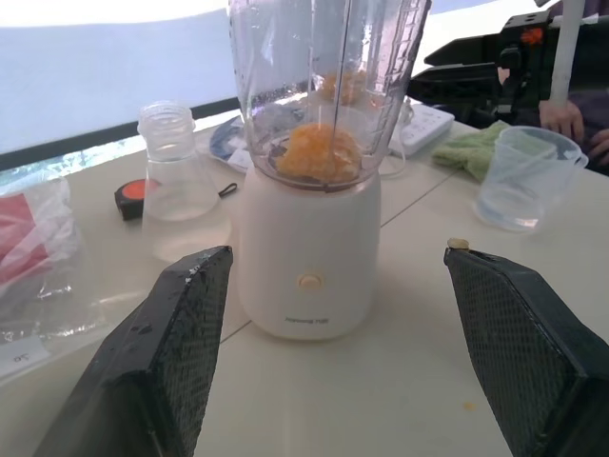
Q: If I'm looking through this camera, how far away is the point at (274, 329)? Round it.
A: Looks like 34 cm.
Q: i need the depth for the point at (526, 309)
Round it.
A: About 7 cm.
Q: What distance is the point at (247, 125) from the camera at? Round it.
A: 26 cm from the camera.
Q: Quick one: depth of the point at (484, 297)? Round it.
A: Roughly 8 cm.
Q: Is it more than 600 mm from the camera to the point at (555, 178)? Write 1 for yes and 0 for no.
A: 0
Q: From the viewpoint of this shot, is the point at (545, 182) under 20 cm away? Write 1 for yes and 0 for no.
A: 0
